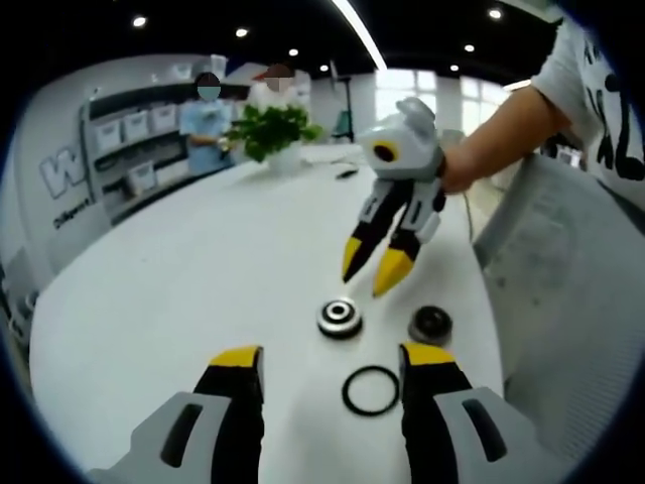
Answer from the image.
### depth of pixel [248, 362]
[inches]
3.4 in

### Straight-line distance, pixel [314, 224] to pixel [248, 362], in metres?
0.321 m

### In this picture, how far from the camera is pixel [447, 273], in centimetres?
24.9 cm

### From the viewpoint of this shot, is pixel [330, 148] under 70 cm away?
no

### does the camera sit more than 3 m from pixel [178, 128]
no

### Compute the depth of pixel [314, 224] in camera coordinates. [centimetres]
39.2 cm

